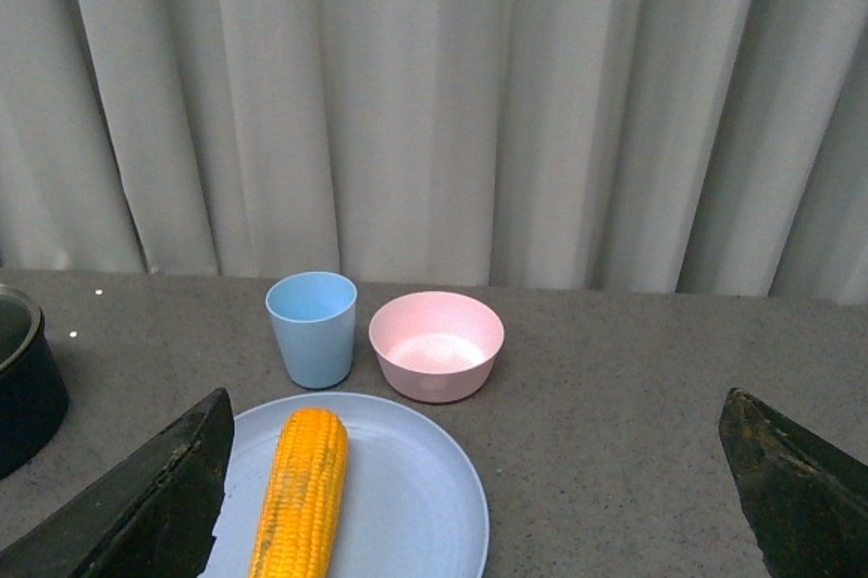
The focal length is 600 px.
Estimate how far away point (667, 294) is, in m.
0.672
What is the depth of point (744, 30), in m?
0.565
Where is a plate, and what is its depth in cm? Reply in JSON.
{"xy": [410, 553], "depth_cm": 38.6}
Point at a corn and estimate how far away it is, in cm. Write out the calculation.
Location: (304, 493)
Opposite edges: (263, 510), (336, 525)
Size in the image = √((336 − 263)² + (525 − 510)²) = 75 px
True size ≈ 4.7 cm
Distance from the camera = focal length × true size ÷ size in the image = 600 × 4.7 ÷ 75 = 37.6 cm
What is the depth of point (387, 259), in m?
0.683
